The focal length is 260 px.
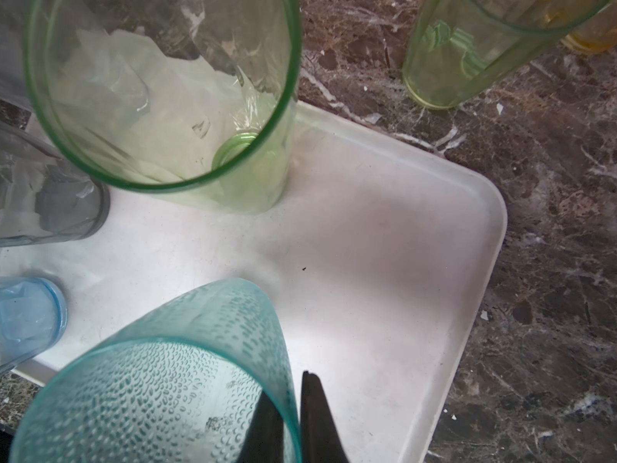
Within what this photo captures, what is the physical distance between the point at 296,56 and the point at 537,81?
9.97 inches

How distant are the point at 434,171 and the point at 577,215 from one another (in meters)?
0.119

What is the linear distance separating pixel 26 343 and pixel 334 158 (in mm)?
260

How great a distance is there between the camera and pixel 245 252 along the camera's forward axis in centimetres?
20.8

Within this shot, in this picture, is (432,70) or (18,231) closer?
(18,231)

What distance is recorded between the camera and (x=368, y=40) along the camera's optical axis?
22.6 centimetres

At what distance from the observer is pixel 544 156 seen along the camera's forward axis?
0.742 feet

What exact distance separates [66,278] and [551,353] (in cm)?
39.8

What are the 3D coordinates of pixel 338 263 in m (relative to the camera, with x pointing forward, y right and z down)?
(0.211, 0.023, 0.024)

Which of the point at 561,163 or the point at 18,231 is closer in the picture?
the point at 18,231

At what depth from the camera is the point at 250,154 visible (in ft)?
0.236

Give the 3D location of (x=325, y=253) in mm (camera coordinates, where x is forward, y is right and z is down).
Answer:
(211, 13, 17)

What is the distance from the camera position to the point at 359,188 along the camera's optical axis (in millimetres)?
215

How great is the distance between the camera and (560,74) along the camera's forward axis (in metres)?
0.230

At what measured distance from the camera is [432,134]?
0.224 m

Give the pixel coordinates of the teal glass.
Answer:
[170,381]

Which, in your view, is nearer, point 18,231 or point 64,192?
point 18,231

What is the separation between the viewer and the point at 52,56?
0.245 feet
